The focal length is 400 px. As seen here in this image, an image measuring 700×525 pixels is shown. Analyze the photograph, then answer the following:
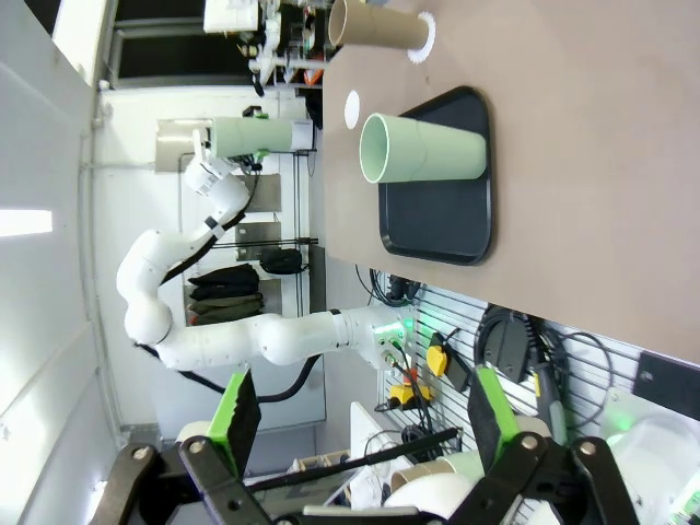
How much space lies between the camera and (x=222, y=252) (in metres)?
4.147

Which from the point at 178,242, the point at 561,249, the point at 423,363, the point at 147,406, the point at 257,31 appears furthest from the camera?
the point at 147,406

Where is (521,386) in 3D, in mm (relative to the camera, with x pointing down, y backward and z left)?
(206, -664, -311)

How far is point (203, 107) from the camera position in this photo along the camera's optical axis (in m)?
3.936

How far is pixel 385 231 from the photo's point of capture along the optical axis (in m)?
0.807

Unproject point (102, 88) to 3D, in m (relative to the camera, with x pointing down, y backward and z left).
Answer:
(-2.115, -3.553, 2.835)

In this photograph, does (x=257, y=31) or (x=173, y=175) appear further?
(x=173, y=175)

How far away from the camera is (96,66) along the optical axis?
338.6 centimetres

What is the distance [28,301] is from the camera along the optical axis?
238.4cm

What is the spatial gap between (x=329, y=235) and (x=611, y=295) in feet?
2.938

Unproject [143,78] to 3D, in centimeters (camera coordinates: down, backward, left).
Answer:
(-229.4, -383.0, 243.3)

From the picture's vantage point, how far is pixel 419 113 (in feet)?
2.116

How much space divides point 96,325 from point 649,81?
4696 millimetres

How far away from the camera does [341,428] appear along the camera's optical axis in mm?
4049

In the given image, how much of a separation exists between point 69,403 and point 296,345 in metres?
3.250

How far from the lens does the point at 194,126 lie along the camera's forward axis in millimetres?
3899

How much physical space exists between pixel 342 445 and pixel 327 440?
0.523 meters

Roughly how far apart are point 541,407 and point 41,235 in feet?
11.778

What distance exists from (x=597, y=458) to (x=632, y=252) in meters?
0.315

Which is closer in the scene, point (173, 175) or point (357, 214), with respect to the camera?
point (357, 214)

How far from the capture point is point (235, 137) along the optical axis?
2.456ft

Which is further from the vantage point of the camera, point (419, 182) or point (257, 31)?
point (257, 31)

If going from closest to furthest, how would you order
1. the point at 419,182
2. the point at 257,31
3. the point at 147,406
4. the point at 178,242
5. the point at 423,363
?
the point at 419,182 → the point at 178,242 → the point at 423,363 → the point at 257,31 → the point at 147,406
